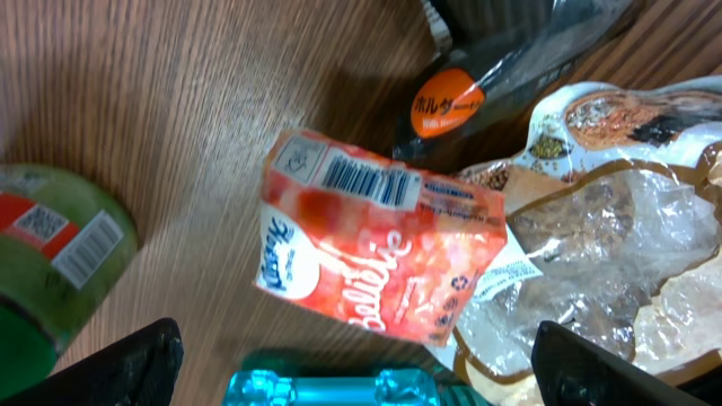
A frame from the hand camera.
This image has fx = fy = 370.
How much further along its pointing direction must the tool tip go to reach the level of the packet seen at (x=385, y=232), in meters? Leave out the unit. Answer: 0.016
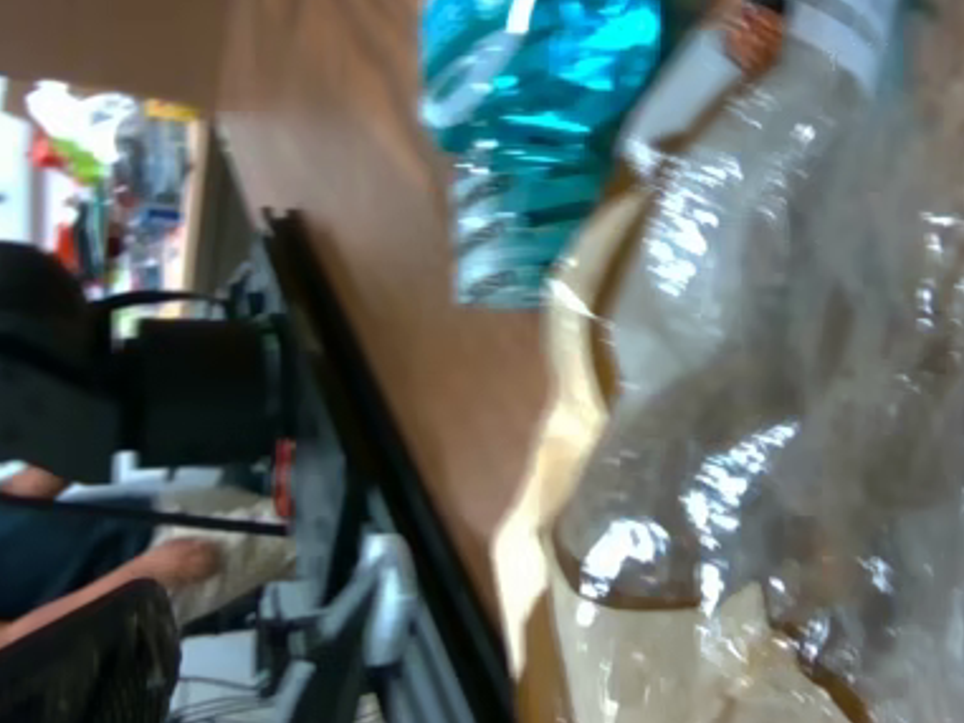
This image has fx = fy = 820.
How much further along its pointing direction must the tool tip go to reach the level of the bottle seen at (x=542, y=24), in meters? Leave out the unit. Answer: 0.103
